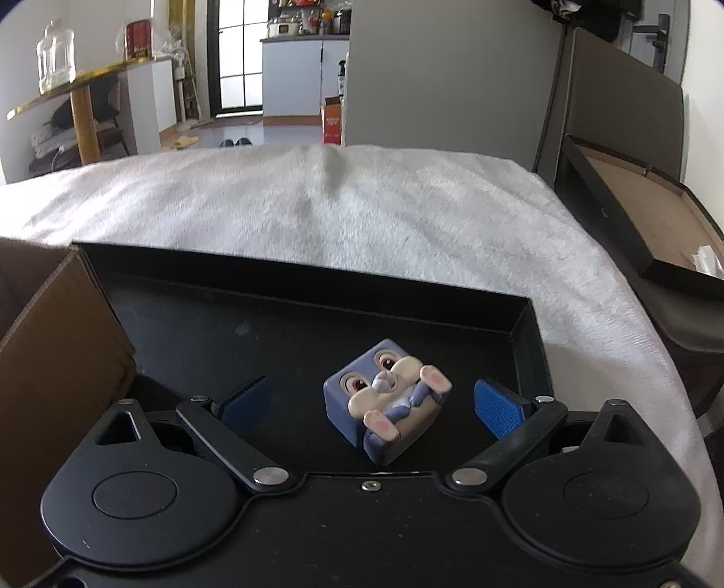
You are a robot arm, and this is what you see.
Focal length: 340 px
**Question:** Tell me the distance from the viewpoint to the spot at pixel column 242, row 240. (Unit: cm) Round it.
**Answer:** 30 centimetres

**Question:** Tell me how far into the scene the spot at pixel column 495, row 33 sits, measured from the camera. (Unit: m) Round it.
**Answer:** 0.97 metres

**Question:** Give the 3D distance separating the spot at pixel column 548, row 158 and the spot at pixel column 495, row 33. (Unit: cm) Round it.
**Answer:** 60 centimetres

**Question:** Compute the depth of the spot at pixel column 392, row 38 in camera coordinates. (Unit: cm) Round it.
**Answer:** 103 centimetres

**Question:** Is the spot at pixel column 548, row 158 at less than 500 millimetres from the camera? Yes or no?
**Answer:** no

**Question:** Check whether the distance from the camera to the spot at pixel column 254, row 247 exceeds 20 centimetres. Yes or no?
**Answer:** yes

